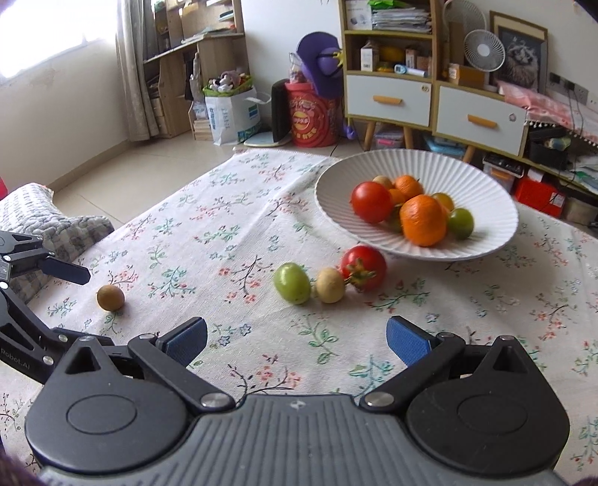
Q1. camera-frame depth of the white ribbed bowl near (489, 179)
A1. approximately 25.6 cm

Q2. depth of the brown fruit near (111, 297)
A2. approximately 21.5 cm

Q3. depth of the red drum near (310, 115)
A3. approximately 123.8 cm

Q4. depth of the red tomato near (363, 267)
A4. approximately 20.1 cm

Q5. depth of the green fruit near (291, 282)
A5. approximately 20.7 cm

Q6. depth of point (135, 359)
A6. approximately 7.1 cm

